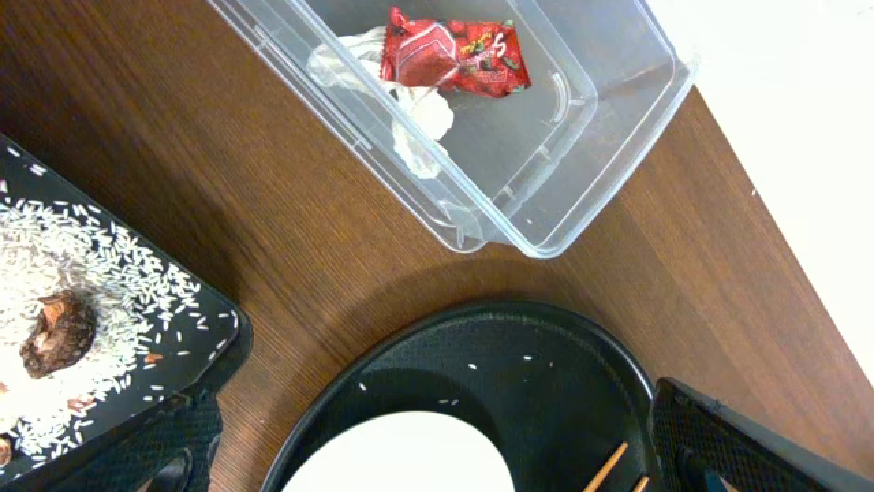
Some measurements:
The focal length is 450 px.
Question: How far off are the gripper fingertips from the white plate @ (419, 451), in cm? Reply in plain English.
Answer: Straight-line range from the fingertips to the white plate @ (419, 451): 25.7 cm.

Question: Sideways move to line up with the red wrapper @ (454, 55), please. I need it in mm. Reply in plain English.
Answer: The side offset from the fingertips to the red wrapper @ (454, 55) works out to 10 mm to the right.

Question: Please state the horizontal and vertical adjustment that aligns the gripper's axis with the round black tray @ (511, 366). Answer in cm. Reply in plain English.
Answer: The in-plane displacement from the gripper axis to the round black tray @ (511, 366) amounts to 5.9 cm to the right and 17.2 cm down.

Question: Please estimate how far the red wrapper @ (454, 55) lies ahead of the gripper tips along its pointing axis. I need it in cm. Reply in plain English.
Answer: The approach depth from the fingertips to the red wrapper @ (454, 55) is about 25.9 cm.

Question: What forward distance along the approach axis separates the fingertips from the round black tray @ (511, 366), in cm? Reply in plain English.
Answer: For the fingertips to be even with the round black tray @ (511, 366), the arm must advance 20.8 cm.

